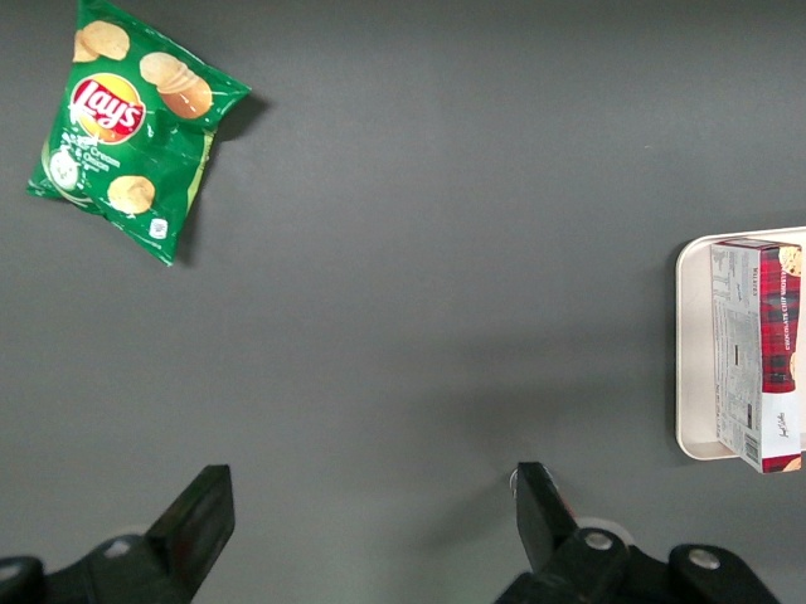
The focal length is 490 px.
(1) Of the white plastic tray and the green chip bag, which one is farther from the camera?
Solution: white plastic tray
